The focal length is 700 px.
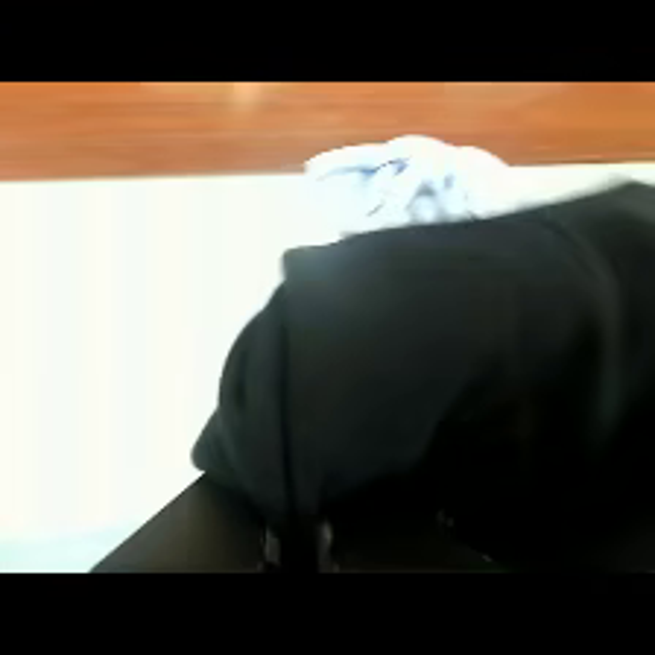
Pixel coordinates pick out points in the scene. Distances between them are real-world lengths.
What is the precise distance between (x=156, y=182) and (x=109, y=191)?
5.0 centimetres

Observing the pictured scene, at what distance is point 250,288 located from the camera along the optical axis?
70.8cm

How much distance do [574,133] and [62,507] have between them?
766 mm

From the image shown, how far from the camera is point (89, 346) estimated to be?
64.2cm

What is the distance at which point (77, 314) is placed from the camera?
65.3cm

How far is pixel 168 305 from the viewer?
2.227 feet

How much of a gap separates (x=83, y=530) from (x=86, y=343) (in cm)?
16.8

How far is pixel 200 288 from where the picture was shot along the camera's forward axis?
694 millimetres

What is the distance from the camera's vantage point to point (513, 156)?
914 millimetres

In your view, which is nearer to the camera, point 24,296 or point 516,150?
point 24,296

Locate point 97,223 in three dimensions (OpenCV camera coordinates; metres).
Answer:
(-0.206, -0.115, 0.699)

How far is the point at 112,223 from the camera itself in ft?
2.305

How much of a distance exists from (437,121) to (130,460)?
56.1 centimetres

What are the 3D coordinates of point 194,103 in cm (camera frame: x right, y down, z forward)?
(-12.4, -26.3, 78.6)

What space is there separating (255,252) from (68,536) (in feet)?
1.072

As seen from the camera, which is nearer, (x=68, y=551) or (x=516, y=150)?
(x=68, y=551)

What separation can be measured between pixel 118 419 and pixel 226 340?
0.126 meters

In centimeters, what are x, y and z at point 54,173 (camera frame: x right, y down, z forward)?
(-26.1, -17.1, 72.8)

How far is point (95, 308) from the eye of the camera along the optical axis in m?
0.660

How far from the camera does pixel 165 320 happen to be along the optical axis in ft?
2.206
